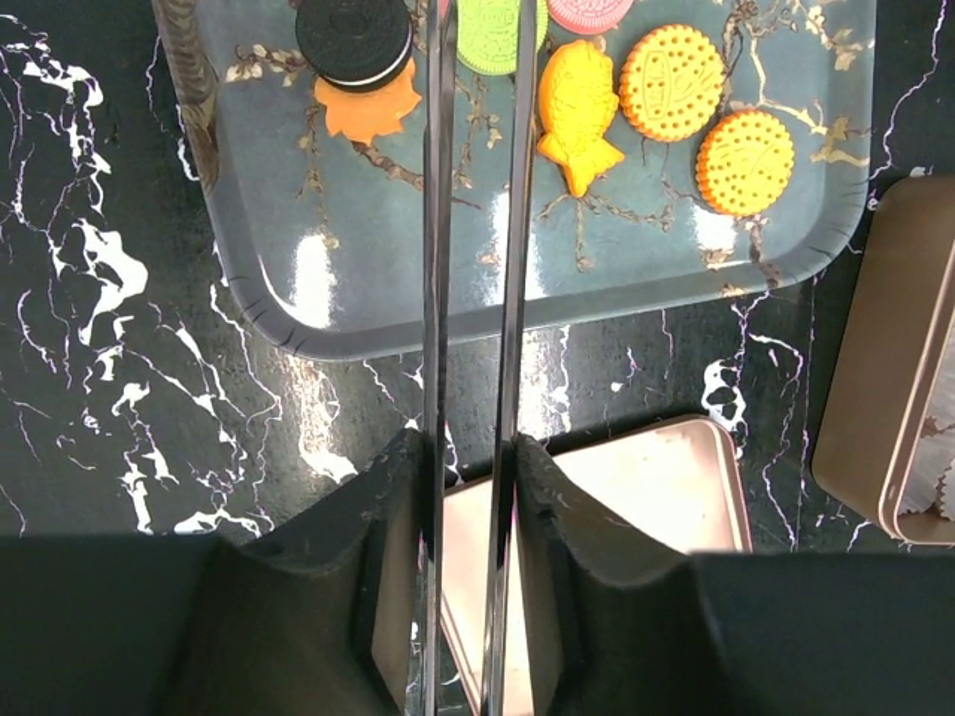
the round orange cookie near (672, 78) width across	4.7 centimetres
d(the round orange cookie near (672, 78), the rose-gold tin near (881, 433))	20.3 centimetres
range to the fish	25.0 centimetres
